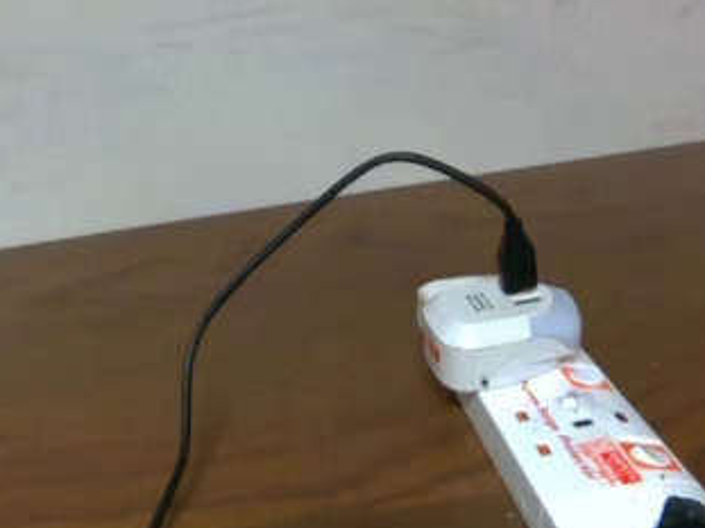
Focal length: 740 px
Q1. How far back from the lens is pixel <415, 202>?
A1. 60.5 cm

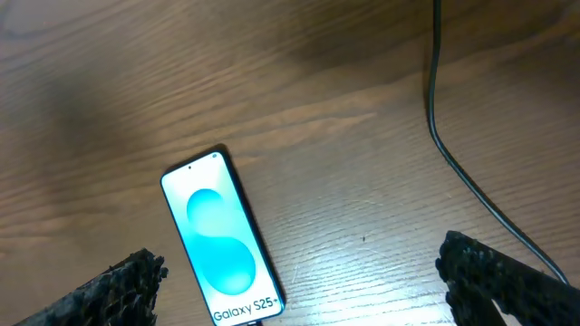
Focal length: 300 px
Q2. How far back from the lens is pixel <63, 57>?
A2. 31.8 cm

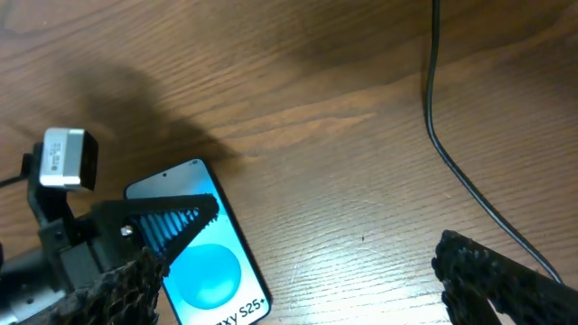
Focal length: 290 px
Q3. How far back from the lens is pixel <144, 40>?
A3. 29.2 cm

